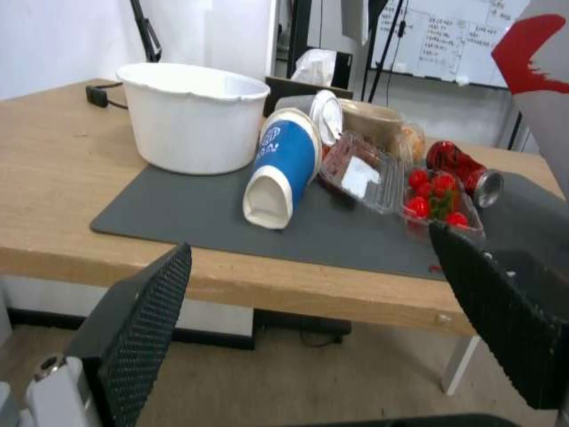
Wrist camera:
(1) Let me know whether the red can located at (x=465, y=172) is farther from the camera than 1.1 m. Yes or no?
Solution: no
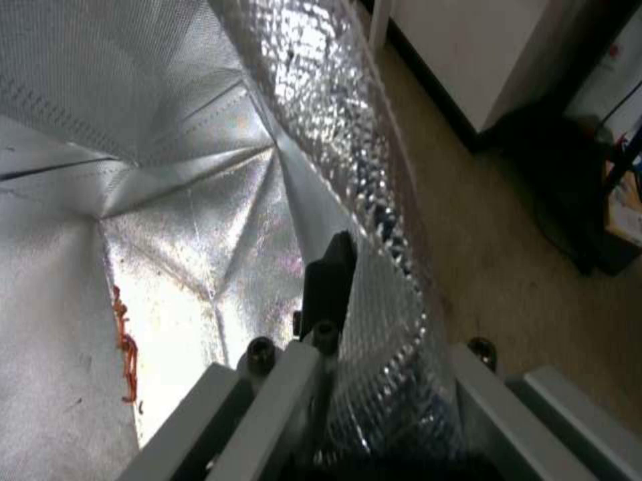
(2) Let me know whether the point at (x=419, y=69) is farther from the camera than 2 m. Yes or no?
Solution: no
